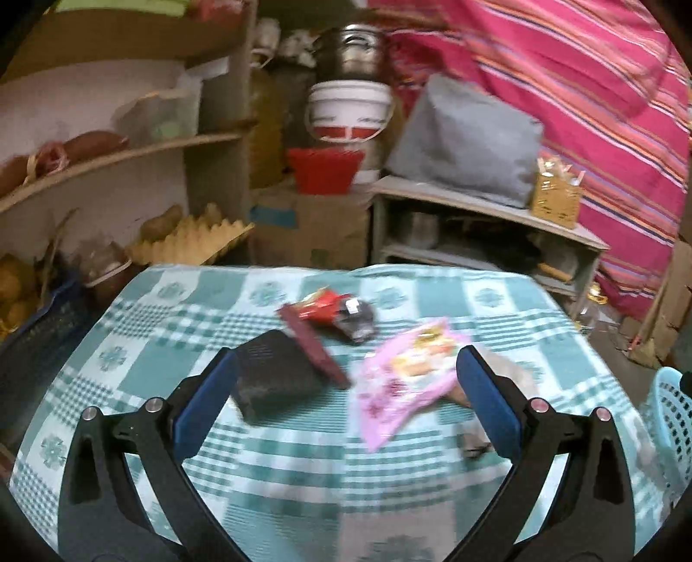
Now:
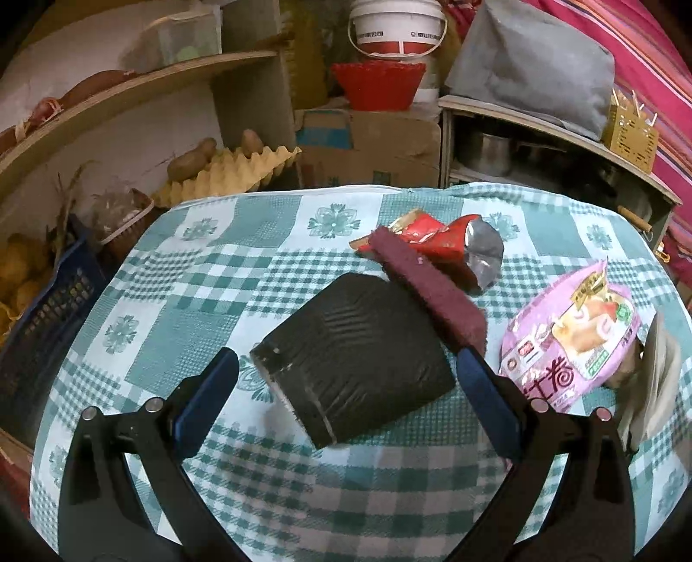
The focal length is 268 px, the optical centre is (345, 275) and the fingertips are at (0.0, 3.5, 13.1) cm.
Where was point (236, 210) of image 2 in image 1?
[199, 279]
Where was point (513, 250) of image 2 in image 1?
[395, 315]
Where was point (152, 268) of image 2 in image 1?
[135, 314]
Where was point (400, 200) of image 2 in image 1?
[315, 280]
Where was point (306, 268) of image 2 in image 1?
[246, 326]
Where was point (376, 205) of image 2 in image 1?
[298, 284]
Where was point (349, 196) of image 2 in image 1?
[281, 276]
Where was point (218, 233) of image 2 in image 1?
[185, 295]
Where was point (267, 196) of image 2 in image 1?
[222, 271]
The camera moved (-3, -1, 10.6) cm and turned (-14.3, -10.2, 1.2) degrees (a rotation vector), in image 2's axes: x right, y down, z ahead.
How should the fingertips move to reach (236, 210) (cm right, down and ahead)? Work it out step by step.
Same point in image 1: (199, 279)
Lens distortion: too large to triangulate
Estimated depth ≈ 27.7 cm
Right of the camera ≈ -12.3 cm
Down from the camera ≈ -7.2 cm
From the fingertips = (right, down, depth) − fingertips = (-12.3, -7.2, 27.7) − (0.0, 3.5, 13.1) = (-12.3, -10.7, 14.6) cm
Between the fingers? no
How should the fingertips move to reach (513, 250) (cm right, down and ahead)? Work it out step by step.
Same point in image 1: (395, 315)
Lens distortion: too large to triangulate
Estimated depth ≈ 20.6 cm
Right of the camera ≈ 15.1 cm
Down from the camera ≈ -2.2 cm
From the fingertips = (right, down, depth) − fingertips = (15.1, -2.2, 20.6) − (0.0, 3.5, 13.1) = (15.1, -5.7, 7.5) cm
Between the fingers? no
